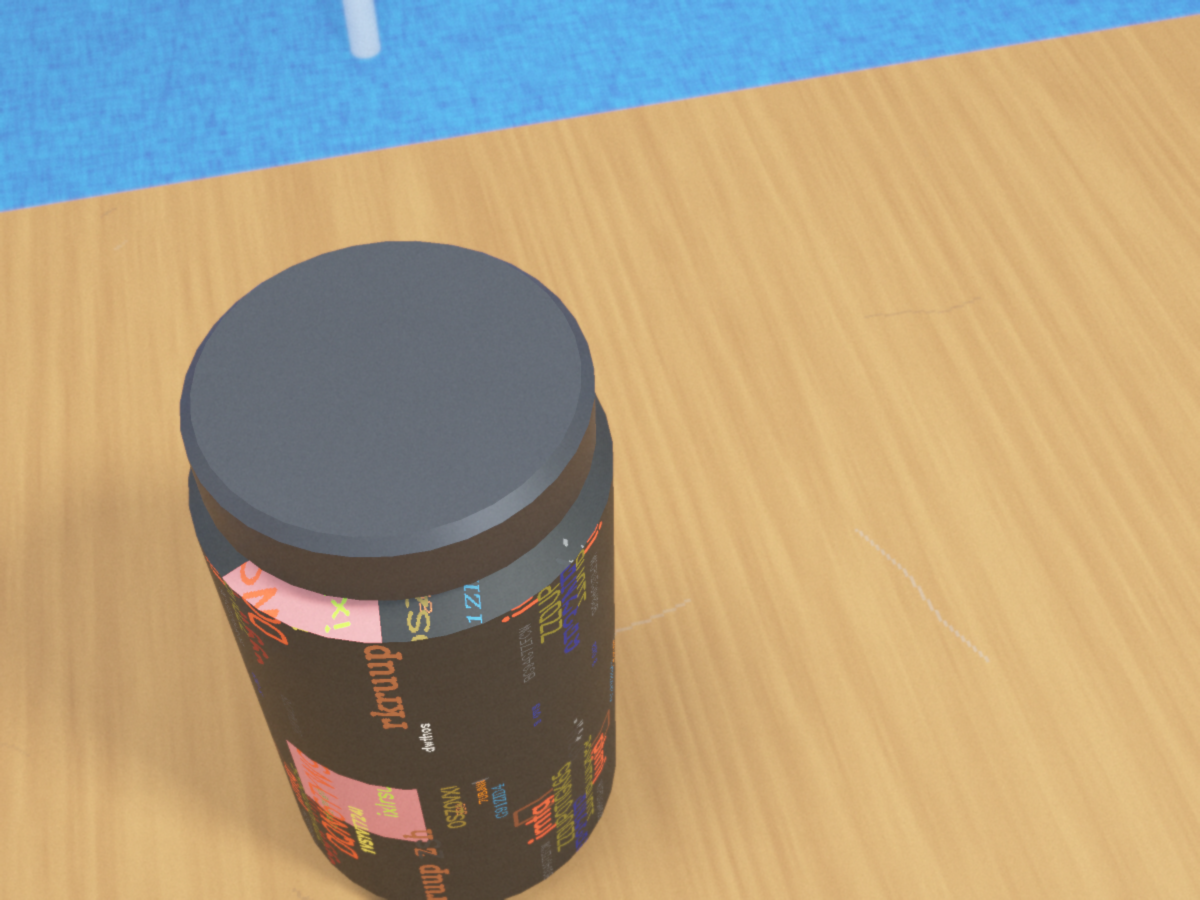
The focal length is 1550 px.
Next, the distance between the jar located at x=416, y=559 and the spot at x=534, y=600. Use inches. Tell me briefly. They're about 0.9 inches apart.
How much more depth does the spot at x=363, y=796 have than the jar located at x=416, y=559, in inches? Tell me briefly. Depth difference is 2.1 inches.
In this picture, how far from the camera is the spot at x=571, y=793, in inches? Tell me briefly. 11.4 inches from the camera.
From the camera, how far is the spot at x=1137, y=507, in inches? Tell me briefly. Its depth is about 14.5 inches.
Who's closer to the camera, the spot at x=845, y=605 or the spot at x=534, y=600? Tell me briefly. The closer one is the spot at x=534, y=600.
